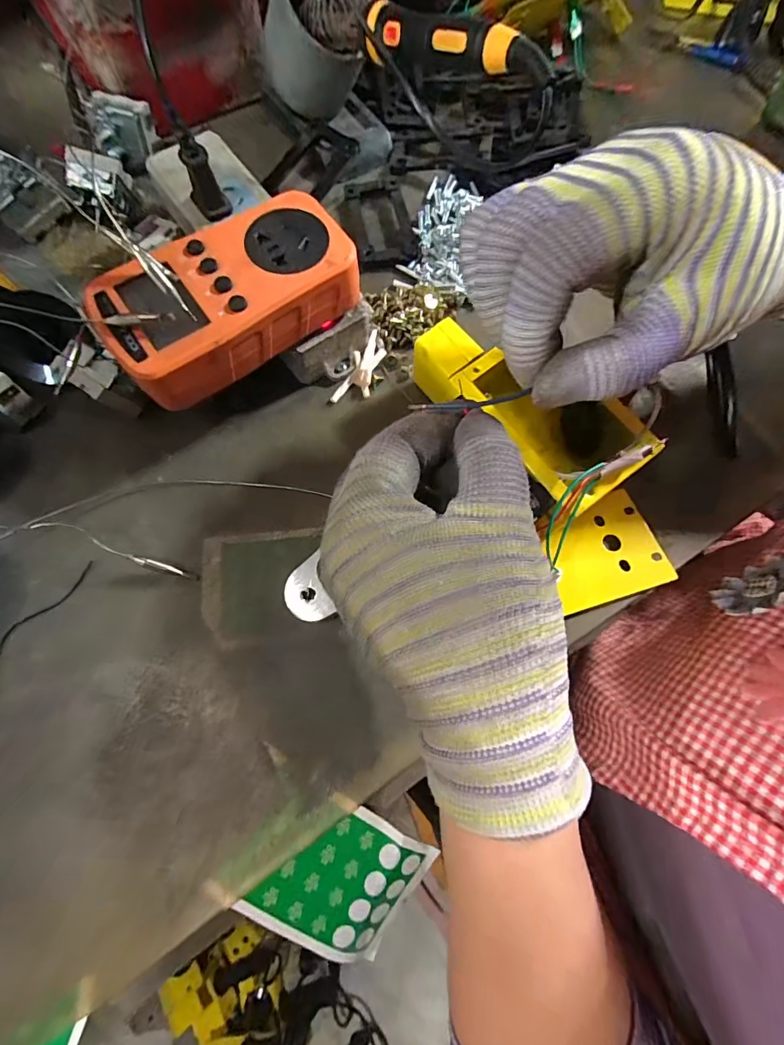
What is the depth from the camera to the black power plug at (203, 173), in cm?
24.1
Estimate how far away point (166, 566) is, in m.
0.217
